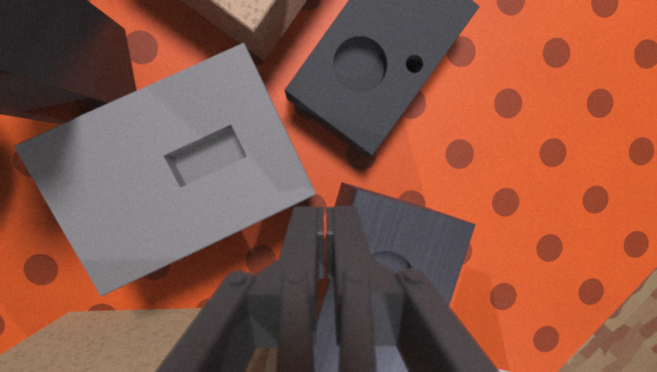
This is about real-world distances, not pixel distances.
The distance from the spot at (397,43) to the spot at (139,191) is 0.15 meters.
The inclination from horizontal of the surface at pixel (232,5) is 0°.
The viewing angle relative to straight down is 6°.
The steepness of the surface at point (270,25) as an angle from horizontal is 90°.
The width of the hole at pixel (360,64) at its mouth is 0.03 meters.
